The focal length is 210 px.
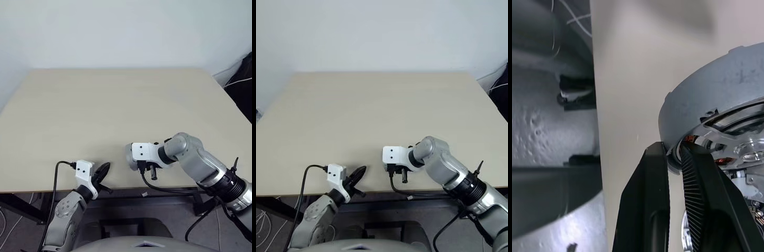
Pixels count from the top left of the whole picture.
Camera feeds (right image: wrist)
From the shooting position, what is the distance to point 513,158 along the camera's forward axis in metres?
0.848

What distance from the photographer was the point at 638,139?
0.162 m

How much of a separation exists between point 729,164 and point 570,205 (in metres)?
0.281

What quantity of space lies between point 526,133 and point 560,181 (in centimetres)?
61.8

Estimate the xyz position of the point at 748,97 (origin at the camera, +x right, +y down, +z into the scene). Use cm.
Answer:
(3.6, -0.9, 6.5)

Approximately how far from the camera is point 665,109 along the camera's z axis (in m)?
0.088

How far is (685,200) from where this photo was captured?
8.2cm

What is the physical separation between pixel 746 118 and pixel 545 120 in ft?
2.867

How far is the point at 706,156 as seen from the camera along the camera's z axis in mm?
76

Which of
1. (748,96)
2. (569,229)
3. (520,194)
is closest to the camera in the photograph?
(748,96)

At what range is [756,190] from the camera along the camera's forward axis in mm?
126

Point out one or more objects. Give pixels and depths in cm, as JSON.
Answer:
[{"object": "motor housing", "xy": [720, 159], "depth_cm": 11.6}, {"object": "spoked rotor", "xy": [734, 89], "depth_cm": 6.8}]

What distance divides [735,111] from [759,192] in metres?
0.078

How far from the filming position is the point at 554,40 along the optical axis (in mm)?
340

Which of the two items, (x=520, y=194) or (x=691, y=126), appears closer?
(x=691, y=126)

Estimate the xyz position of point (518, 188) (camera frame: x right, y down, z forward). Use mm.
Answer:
(-157, 83, 279)

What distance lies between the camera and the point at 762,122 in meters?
0.088

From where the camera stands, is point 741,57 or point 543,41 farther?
point 543,41
